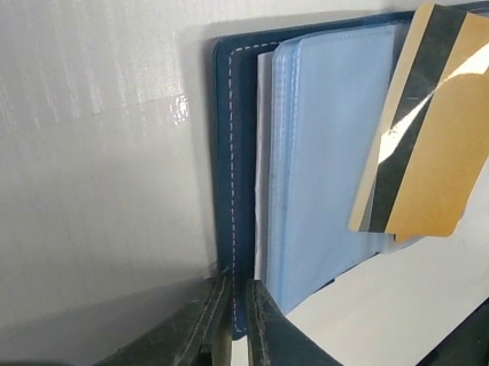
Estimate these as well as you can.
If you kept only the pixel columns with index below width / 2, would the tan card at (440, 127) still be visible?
No.
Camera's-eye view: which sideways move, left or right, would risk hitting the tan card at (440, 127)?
Right.
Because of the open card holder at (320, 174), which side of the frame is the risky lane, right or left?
Right.
